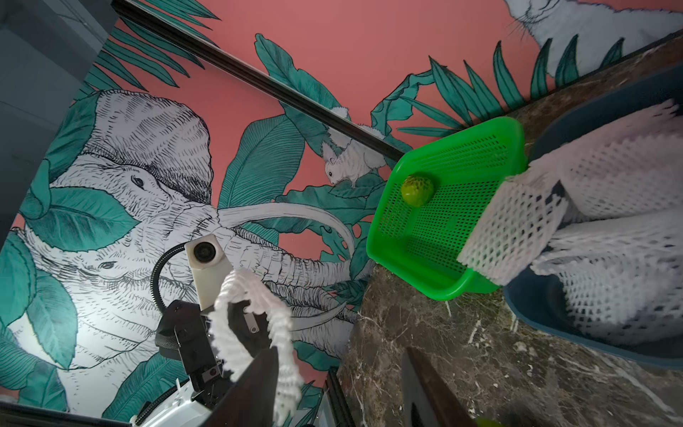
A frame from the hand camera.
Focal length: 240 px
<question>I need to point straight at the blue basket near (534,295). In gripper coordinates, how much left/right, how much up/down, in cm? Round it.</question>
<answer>23 cm to the right; 11 cm down</answer>
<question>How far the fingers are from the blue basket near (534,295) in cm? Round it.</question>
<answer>30 cm</answer>
